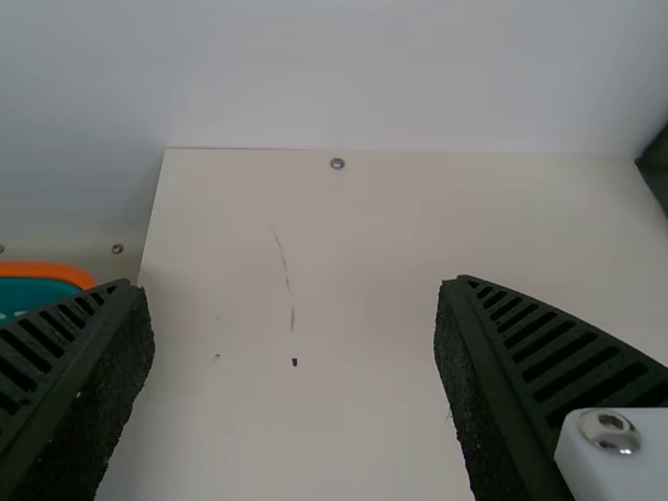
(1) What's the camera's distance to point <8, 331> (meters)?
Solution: 0.088
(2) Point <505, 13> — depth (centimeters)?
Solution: 37.8
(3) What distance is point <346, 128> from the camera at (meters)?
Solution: 0.467
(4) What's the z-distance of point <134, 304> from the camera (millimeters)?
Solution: 107
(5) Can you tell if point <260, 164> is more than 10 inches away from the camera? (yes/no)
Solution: yes
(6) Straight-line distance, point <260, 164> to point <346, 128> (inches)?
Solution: 3.5
